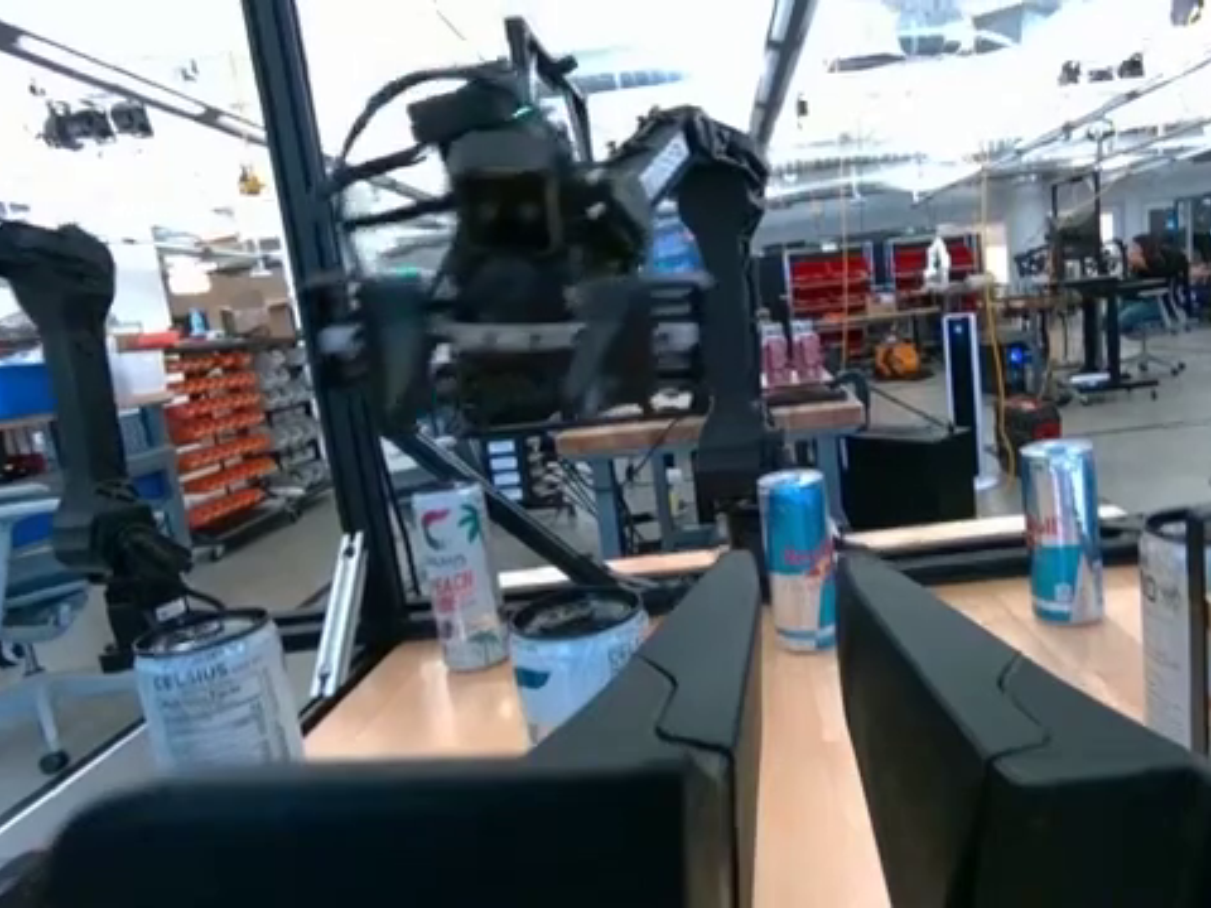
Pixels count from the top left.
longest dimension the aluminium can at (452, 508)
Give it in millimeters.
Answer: 150
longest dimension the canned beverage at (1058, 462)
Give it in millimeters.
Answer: 137
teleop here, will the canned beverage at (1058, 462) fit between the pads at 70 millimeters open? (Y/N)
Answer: Y
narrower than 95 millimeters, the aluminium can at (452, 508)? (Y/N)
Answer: Y
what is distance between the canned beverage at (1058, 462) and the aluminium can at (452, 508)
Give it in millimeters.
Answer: 464
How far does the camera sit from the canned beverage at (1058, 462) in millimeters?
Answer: 603
